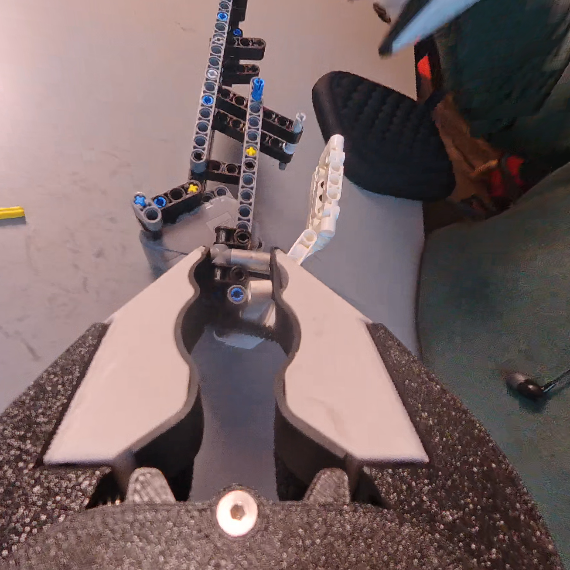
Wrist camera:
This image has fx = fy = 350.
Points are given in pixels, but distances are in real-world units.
Any idea how far pixel (33, 180) is from pixel (29, 256)?

~0.041 metres

How far is pixel (428, 127) from where the picture was taken?

~0.409 metres

distance from camera to pixel (68, 8)?

~0.209 metres

Can you tell how far pixel (237, 309) is from the camera?

~0.138 metres

If I'm looking through this camera, how far away is pixel (547, 339)?

~0.238 metres

Please compute the straight-line distance between pixel (68, 8) and pixel (547, 339).

~0.364 metres

